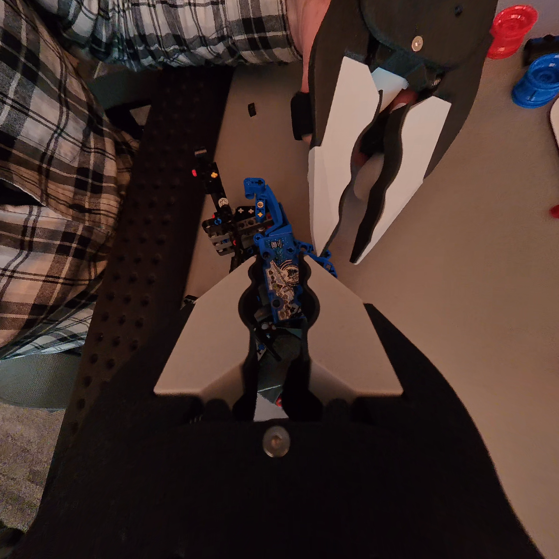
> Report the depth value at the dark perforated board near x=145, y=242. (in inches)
9.9 in
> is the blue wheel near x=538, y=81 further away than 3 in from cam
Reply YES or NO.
YES
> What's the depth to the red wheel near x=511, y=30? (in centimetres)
20.6 cm
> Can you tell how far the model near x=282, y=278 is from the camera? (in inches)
5.8 in
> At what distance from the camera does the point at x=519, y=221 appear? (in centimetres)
18.8 cm
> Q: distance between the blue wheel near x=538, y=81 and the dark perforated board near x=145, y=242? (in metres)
0.375 m
